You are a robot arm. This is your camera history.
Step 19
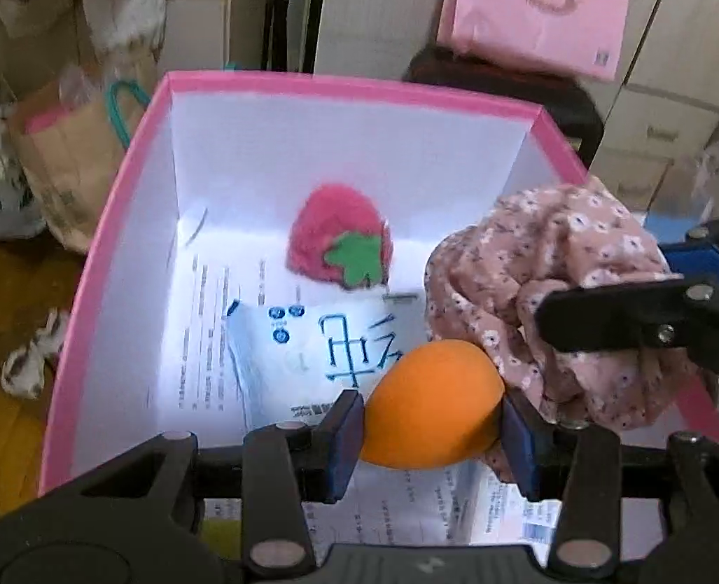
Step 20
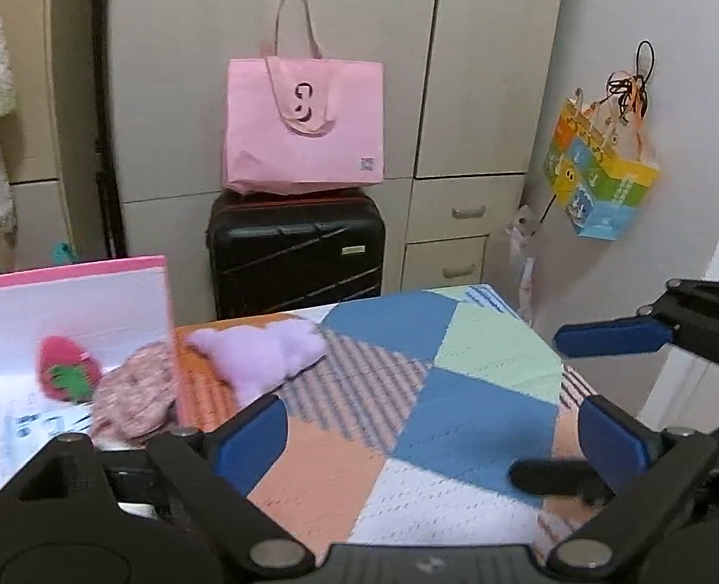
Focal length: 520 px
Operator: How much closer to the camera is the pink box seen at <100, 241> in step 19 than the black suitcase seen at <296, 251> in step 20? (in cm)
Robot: 83.2
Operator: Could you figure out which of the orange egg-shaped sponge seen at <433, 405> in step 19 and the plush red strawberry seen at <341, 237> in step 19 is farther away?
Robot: plush red strawberry
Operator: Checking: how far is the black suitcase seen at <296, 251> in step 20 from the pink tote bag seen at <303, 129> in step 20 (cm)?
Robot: 23.5
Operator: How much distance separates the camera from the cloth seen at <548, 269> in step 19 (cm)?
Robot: 13.5
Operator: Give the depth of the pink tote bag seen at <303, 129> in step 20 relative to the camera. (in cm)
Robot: 96.7
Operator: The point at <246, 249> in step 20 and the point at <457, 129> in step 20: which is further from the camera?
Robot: point at <457, 129> in step 20
